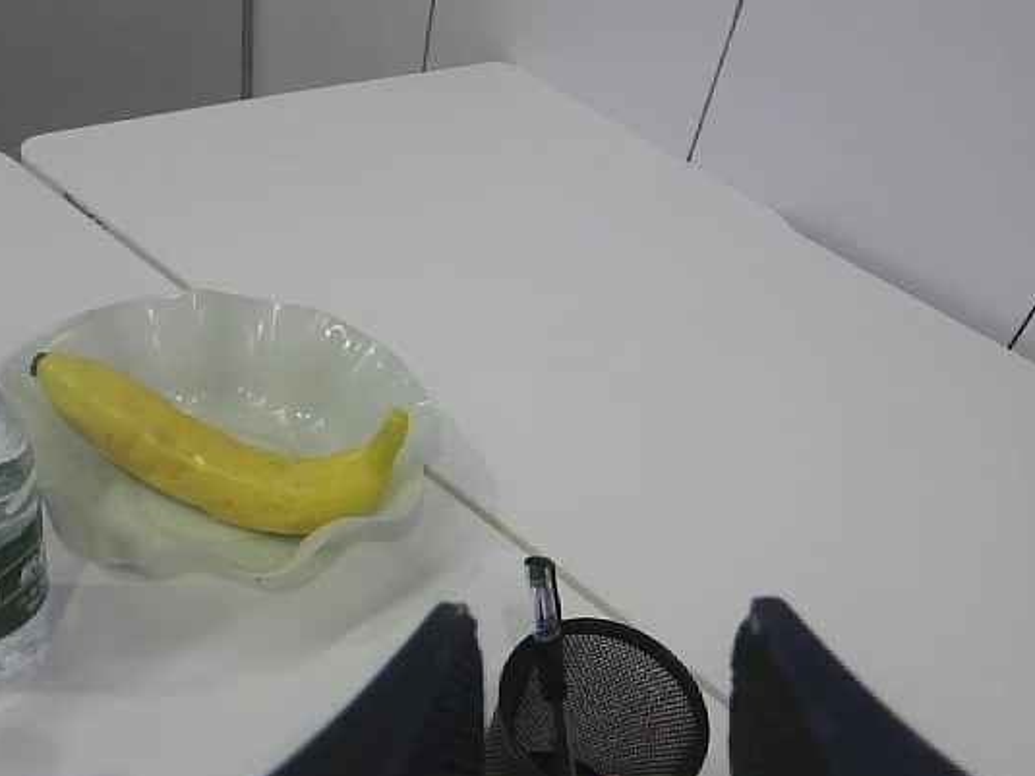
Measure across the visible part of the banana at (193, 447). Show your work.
Actual size ≈ 16.3 cm
Endpoints: (76, 428), (389, 479)
Apparent size = √((389 − 76)² + (479 − 428)²) = 317 px
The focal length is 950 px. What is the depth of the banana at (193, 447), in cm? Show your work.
Depth = focal length × actual size / apparent size = 950 × 16.3 / 317 = 48.8 cm
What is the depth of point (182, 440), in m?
0.497
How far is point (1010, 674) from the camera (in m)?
0.583
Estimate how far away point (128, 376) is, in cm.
53.6
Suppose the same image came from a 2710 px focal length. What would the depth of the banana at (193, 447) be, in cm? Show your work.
Depth = focal length × actual size / apparent size = 2710 × 16.3 / 317 = 139.3 cm
